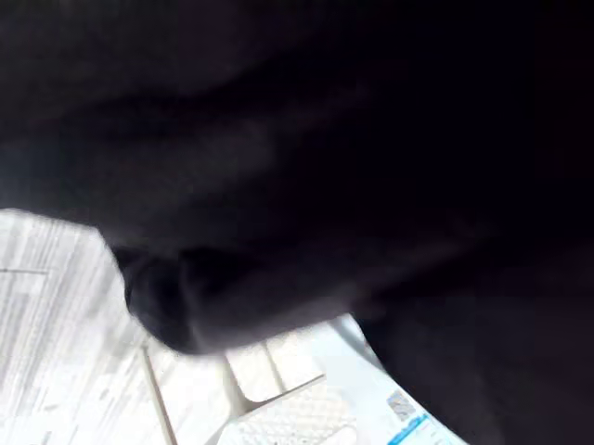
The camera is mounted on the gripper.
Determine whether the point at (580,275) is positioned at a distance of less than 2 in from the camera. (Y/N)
N.
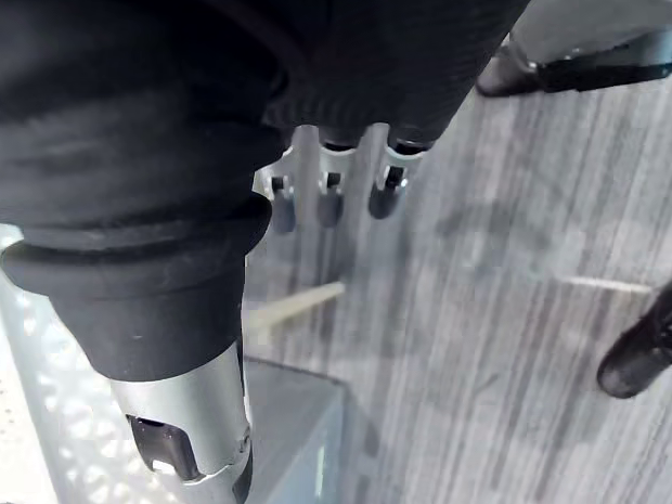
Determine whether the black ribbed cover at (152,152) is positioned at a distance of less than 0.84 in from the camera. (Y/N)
N.
